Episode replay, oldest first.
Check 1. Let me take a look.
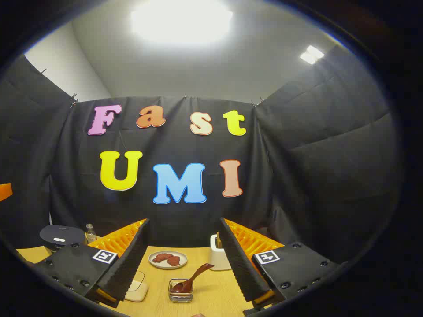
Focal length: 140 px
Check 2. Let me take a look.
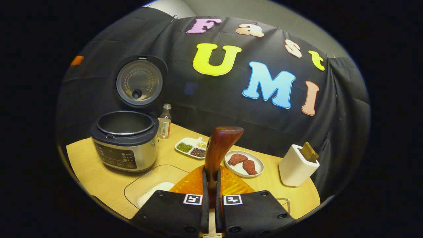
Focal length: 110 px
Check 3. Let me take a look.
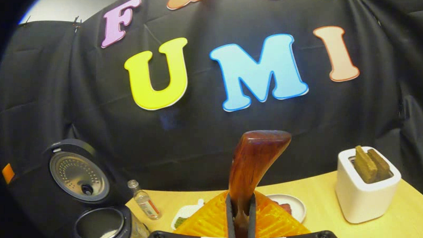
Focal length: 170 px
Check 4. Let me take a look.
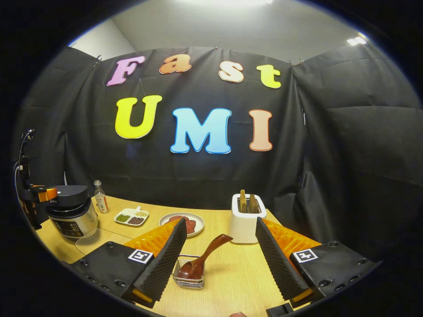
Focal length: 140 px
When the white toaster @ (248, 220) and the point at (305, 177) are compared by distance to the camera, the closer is the white toaster @ (248, 220).
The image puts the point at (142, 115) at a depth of 79 centimeters.
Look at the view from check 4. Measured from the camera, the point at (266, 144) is 83 centimeters away.
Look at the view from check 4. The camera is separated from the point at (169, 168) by 81 centimeters.
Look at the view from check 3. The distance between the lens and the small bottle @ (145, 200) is 50 centimeters.
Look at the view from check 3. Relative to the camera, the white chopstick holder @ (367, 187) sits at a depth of 20 centimeters.
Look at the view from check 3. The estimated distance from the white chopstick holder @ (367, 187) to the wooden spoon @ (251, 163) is 33 centimeters.
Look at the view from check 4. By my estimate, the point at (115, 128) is 75 centimeters from the camera.
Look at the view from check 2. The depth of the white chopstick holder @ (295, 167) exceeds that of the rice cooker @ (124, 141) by 11 centimeters.
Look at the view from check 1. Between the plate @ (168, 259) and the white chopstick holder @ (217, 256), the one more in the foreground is the white chopstick holder.
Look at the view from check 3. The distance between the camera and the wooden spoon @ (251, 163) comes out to 10 centimeters.
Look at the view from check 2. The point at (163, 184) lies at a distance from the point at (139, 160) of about 10 centimeters.
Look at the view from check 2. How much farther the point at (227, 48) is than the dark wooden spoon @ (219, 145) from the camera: 50 centimeters.
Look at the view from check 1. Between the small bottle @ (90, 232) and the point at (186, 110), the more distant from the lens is the point at (186, 110).
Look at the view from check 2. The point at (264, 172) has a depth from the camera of 41 centimeters.
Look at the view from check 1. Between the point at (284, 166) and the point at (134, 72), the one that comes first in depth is the point at (284, 166).
